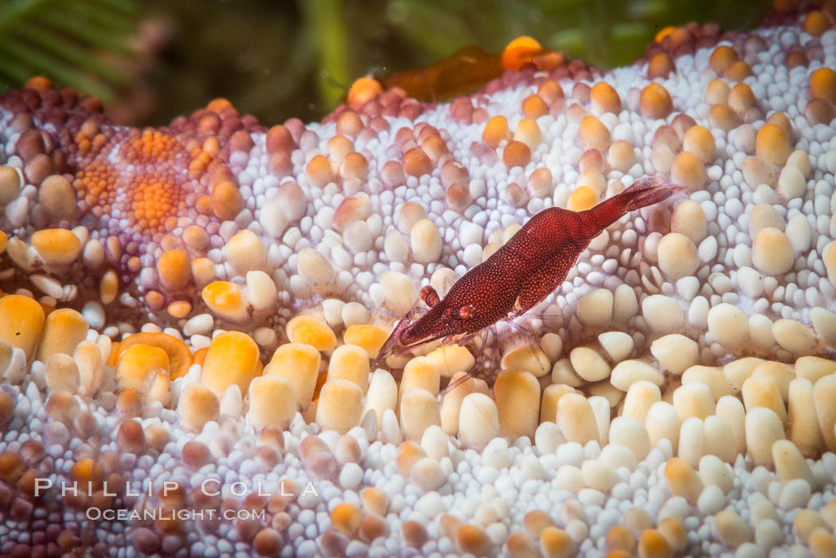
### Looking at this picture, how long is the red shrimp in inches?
approximately 0.8 inches

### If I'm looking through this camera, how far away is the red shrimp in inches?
approximately 1.9 inches

